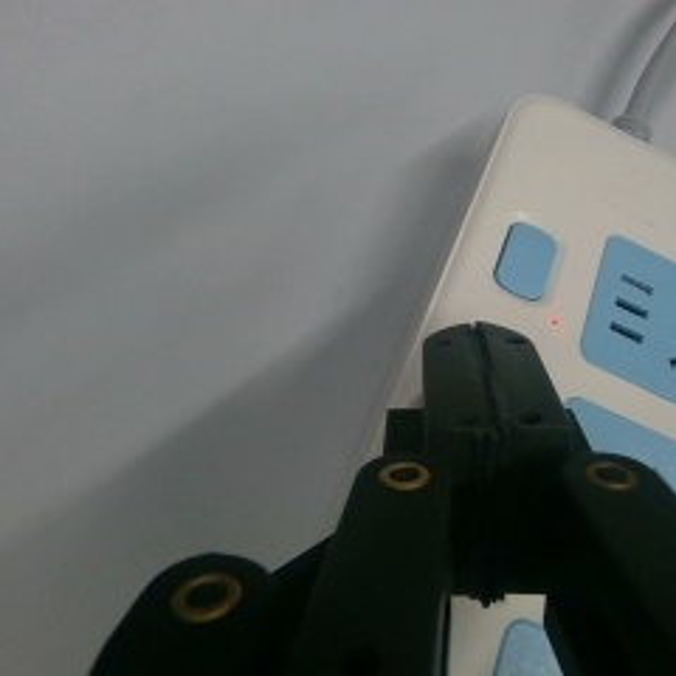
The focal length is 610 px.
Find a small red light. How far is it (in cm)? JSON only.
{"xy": [556, 322], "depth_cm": 12.5}
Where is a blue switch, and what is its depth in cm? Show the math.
Position in the image: (528, 263)
Endpoints: (499, 252), (550, 269)
Apparent size = sqrt((550 - 499)^2 + (269 - 252)^2) = 54 px
True size: about 1.2 cm
Distance = focal length * true size / apparent size = 610 * 1.2 / 54 = 13.6 cm
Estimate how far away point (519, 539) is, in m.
0.080
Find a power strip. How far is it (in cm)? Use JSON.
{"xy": [553, 156], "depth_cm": 14.3}
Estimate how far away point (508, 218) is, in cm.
13.3
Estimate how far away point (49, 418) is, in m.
0.121
